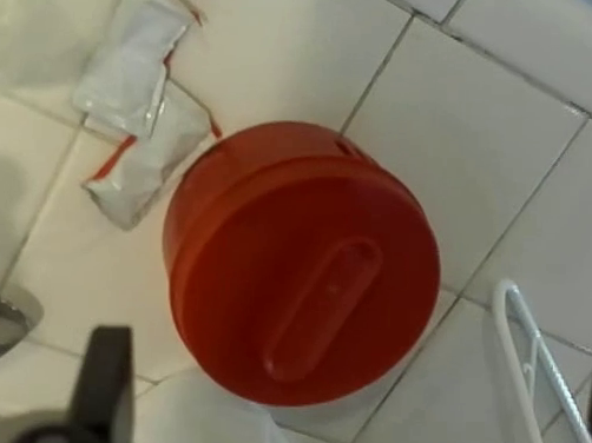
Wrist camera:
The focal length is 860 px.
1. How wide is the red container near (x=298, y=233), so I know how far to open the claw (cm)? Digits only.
11.3
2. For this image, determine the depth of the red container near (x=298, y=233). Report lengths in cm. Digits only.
35.5
